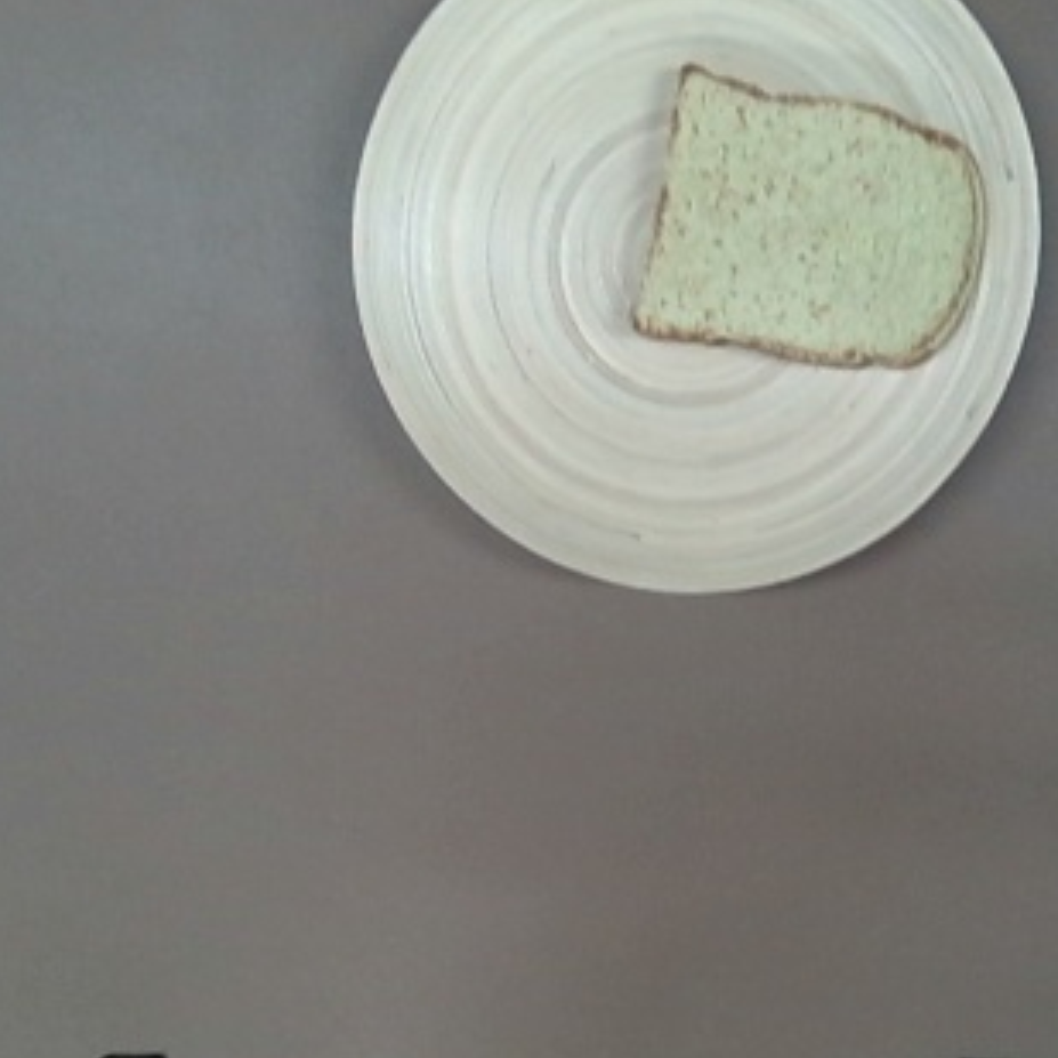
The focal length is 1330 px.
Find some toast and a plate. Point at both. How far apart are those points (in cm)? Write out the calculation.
Toast: pixel (809, 220), depth ≈ 58.6 cm
Plate: pixel (539, 279), depth ≈ 61.2 cm
Difference in the image plane ≈ 12.3 cm
Depth difference = 61.2 - 58.6 = 2.6 cm
Straight-line distance = √(difference in the image plane² + depth difference²) = √(12.3² + 2.6²) = 12.6 cm
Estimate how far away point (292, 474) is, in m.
0.65
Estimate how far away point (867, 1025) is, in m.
0.70
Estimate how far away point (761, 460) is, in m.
0.62
